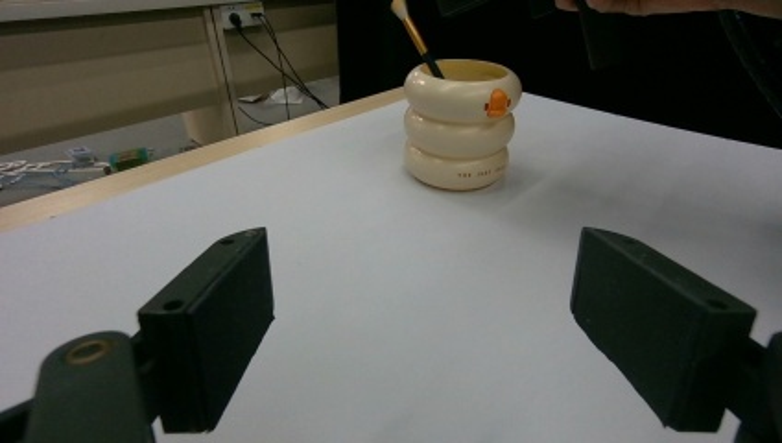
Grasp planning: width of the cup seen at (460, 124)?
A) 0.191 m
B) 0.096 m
B)
